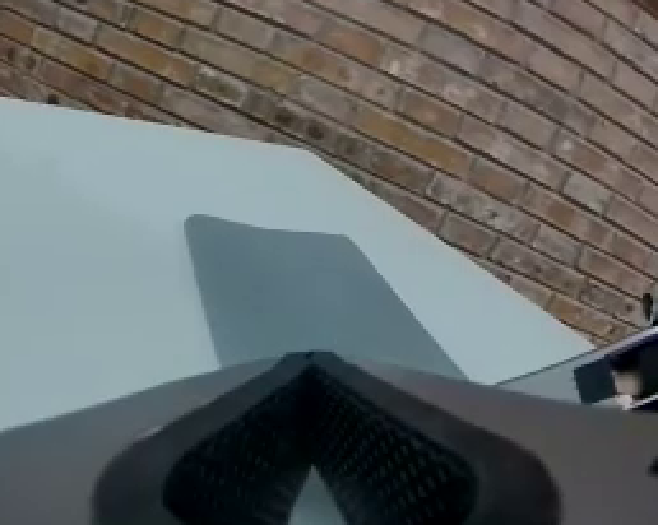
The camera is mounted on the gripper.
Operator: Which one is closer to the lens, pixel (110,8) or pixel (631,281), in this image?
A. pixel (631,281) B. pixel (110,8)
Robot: B
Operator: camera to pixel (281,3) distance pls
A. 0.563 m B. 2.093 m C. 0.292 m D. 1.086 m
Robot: A
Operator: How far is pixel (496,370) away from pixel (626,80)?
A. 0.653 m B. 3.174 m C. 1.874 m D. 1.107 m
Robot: A
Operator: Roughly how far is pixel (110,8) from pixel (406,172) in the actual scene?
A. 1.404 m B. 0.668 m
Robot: B
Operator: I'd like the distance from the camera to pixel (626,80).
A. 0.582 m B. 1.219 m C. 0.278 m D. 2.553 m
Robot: A
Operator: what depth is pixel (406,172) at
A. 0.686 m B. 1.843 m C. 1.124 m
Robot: A
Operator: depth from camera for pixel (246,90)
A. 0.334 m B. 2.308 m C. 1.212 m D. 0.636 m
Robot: D
